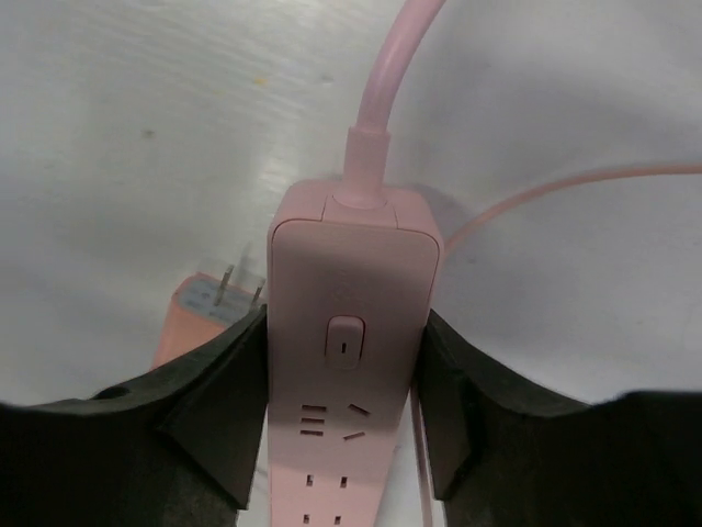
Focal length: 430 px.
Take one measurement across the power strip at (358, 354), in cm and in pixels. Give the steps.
Actual span ~ 4.2 cm
Edges: (269, 354), (416, 354)
Span in pixels = 416 - 269 = 147 px
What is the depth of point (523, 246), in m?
0.15
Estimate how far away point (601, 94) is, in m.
0.13
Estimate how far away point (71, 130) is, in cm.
14.4
